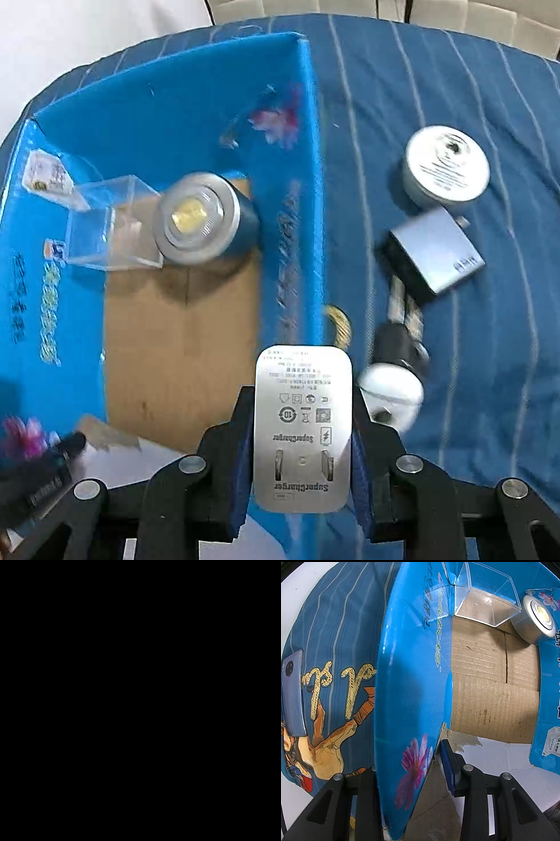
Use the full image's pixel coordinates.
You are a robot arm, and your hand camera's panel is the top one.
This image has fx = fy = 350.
What width must the gripper clear to close on the white charger @ (303,427), in millimetres? A rough figure will do. Format: JSON -> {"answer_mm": 28}
